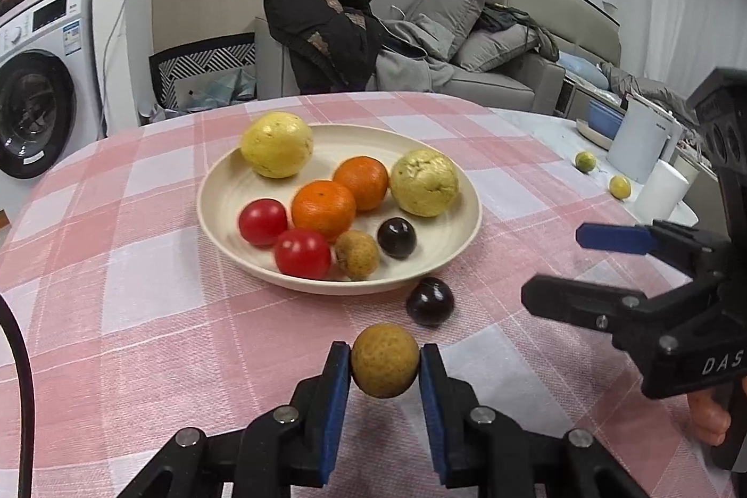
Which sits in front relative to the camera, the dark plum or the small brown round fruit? small brown round fruit
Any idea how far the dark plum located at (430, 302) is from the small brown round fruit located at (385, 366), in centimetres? 6.0
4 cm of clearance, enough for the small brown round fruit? Yes.
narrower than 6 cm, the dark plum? Yes.
